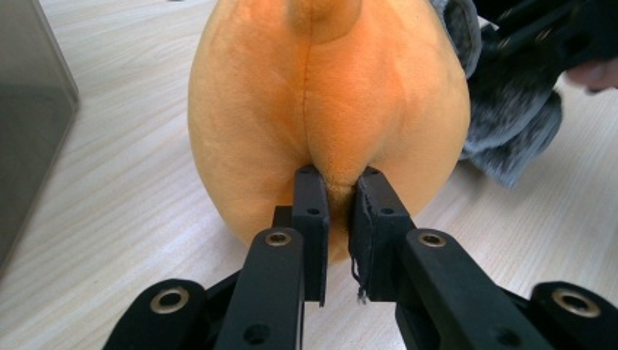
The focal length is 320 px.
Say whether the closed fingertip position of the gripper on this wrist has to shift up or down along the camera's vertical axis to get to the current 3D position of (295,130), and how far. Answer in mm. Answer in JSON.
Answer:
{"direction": "up", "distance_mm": 20}

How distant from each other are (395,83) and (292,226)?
0.048 meters

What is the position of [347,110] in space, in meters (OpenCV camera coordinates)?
(0.010, -0.017, 0.083)

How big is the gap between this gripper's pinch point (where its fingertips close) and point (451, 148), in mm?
47

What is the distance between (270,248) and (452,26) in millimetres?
157

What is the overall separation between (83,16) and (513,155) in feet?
1.125

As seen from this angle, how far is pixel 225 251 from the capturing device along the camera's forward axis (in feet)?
0.555

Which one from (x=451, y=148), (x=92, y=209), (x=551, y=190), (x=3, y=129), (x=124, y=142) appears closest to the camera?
(x=451, y=148)

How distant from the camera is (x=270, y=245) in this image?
0.070m

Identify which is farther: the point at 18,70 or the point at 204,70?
the point at 18,70

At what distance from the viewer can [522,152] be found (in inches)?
6.93

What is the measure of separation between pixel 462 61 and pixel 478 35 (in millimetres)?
15

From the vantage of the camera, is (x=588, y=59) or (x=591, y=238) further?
(x=591, y=238)

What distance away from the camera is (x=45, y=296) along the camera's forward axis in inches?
5.73

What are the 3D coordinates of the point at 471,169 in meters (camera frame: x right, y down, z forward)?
(0.116, -0.004, 0.226)

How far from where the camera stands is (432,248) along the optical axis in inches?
2.71

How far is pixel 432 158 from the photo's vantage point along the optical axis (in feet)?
0.376

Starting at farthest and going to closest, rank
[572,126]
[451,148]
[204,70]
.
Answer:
1. [572,126]
2. [451,148]
3. [204,70]

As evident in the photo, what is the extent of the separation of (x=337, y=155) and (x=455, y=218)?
14.5cm

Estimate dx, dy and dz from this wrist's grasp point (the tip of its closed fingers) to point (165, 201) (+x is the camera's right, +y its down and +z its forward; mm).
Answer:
(-92, 8, 67)

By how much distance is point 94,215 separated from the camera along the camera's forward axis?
170mm

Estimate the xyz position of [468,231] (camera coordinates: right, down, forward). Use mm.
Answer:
(99, 35, 197)

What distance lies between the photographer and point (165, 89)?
23.0cm

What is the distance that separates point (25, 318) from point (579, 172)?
13.91 inches

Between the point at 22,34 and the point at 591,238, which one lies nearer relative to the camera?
the point at 22,34

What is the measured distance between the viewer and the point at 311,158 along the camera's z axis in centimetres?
9.6

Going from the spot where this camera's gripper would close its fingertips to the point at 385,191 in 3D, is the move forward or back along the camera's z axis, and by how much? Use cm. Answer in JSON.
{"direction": "back", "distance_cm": 2.7}
